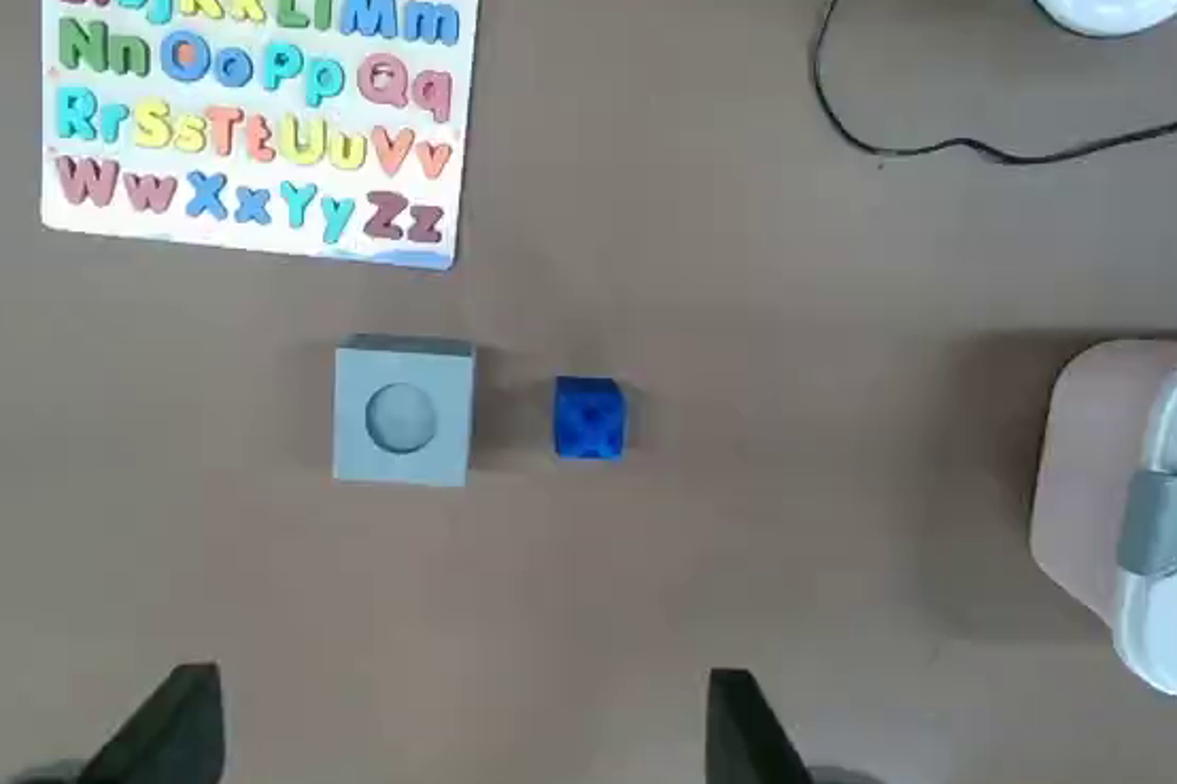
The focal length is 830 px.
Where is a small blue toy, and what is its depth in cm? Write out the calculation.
Location: (591, 406)
Edges: (555, 418), (625, 418)
Apparent size = 625 - 555 = 70 px
True size ≈ 4.7 cm
Depth = focal length · true size / apparent size = 830 · 4.7 / 70 = 55.7 cm
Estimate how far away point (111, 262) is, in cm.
60.3
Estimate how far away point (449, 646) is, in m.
0.673
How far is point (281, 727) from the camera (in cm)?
68.8
